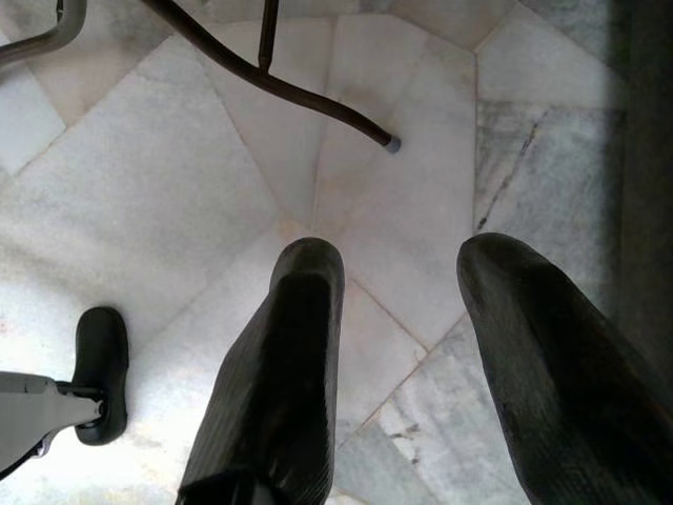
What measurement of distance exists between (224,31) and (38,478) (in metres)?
0.71

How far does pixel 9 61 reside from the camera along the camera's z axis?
55.4cm

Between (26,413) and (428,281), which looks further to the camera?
(428,281)

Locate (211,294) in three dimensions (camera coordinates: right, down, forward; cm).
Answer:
(-18.9, 6.9, 63.7)

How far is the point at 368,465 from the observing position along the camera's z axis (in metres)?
0.64

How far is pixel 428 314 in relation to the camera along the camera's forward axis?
2.158 ft

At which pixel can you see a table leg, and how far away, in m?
(294, 88), 0.546 m

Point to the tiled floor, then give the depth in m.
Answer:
(158, 180), 0.643 m

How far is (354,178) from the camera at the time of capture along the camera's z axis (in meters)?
0.66

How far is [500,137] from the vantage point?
0.69m

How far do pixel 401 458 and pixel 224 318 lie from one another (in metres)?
0.34

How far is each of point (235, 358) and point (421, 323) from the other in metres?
0.62

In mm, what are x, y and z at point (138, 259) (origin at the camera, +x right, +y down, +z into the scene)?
(-298, 17, 634)

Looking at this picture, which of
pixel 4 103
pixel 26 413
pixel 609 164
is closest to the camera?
pixel 26 413

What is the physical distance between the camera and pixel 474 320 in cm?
9.6

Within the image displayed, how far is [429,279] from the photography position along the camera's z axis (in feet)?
2.17

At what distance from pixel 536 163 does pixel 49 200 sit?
0.76 m

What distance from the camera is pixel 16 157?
0.63m
